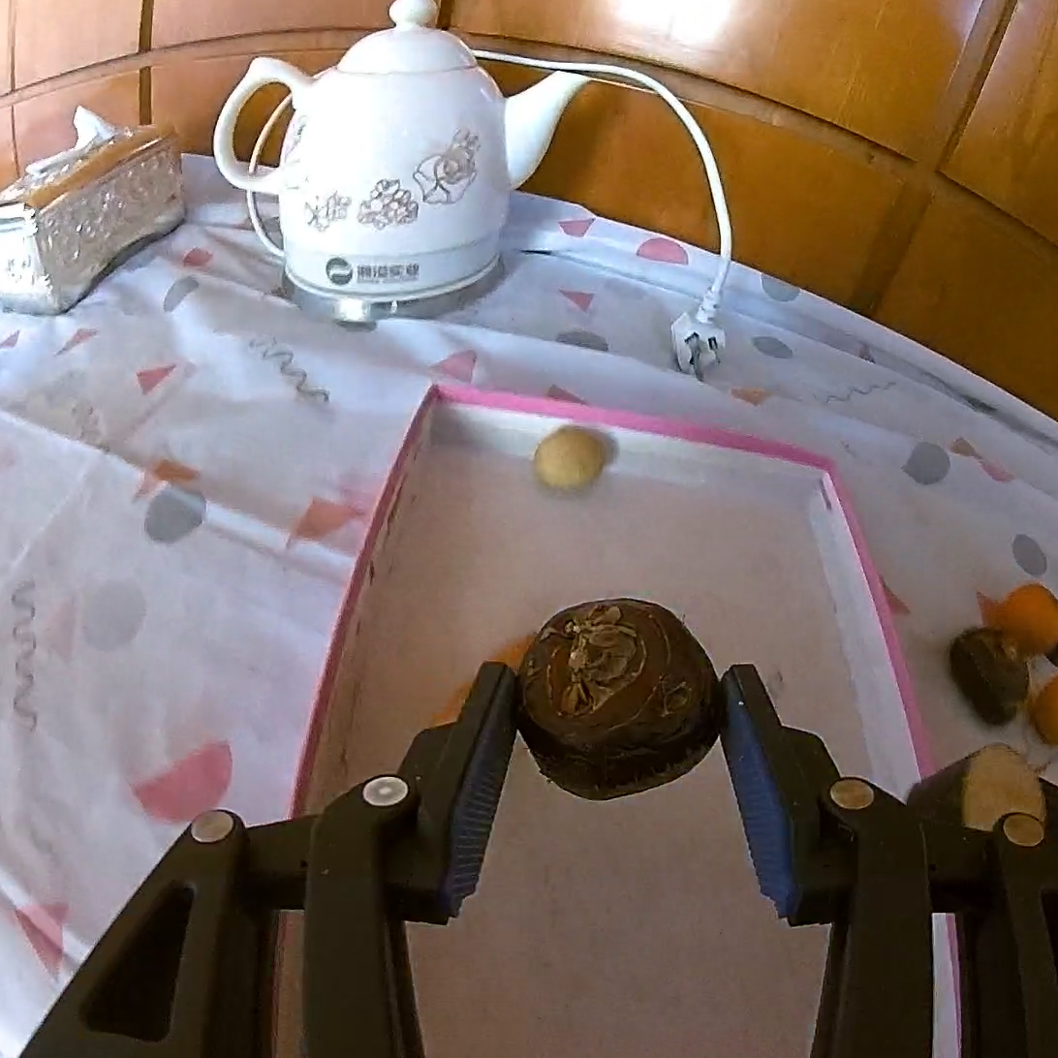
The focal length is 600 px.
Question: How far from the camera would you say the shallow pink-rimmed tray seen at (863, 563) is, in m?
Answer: 0.229 metres

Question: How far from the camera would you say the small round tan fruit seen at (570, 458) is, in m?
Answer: 0.241 metres

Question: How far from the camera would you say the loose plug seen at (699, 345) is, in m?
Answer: 0.346 metres

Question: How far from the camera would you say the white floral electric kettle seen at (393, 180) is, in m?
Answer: 0.261 metres

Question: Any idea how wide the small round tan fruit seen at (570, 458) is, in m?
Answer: 0.032 metres

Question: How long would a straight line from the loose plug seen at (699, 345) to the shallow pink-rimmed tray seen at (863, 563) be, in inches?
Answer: 7.0 inches

